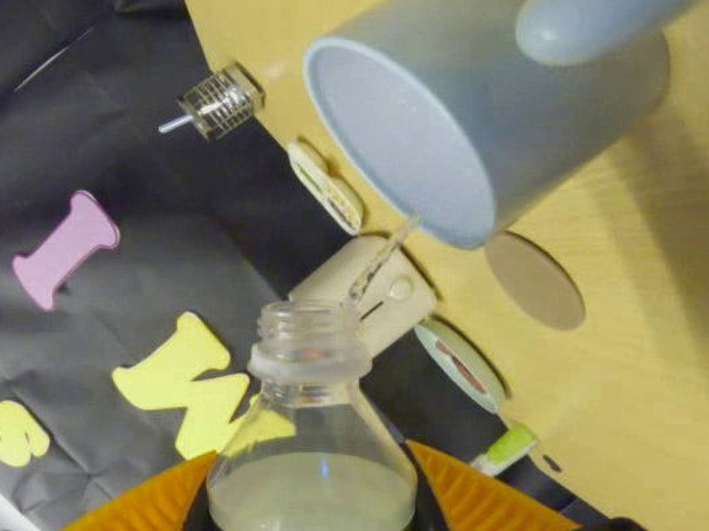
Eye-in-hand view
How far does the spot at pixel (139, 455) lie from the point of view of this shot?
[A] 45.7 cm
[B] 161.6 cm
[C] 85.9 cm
[C]
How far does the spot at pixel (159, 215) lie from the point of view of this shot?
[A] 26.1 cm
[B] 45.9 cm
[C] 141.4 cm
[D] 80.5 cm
[D]
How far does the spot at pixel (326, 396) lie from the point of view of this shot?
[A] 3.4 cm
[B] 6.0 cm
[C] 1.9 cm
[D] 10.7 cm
[D]
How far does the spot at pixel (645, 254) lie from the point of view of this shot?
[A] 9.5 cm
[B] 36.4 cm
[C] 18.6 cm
[C]
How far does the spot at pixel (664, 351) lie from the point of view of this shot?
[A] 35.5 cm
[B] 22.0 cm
[B]
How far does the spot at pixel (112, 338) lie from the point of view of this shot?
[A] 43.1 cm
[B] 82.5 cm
[B]
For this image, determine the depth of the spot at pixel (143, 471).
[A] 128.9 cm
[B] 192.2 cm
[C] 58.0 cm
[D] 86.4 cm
[D]
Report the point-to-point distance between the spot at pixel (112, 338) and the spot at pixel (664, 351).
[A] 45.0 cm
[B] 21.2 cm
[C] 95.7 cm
[C]
